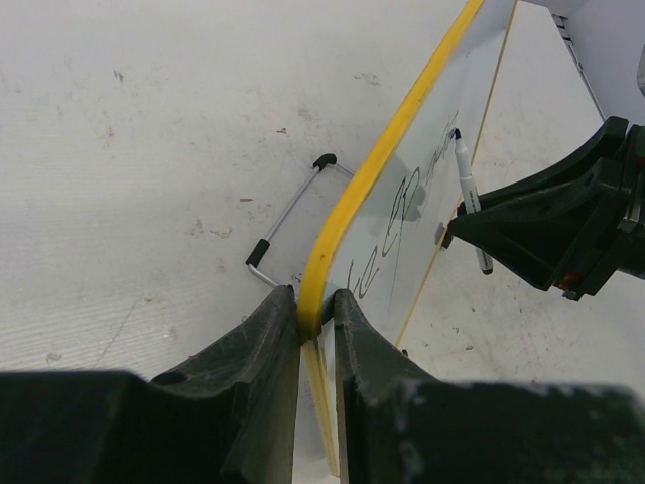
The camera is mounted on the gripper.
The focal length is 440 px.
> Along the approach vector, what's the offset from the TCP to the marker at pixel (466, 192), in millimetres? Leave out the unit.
144
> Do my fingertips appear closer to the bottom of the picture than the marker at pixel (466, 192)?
yes
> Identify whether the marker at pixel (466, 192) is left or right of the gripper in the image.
right
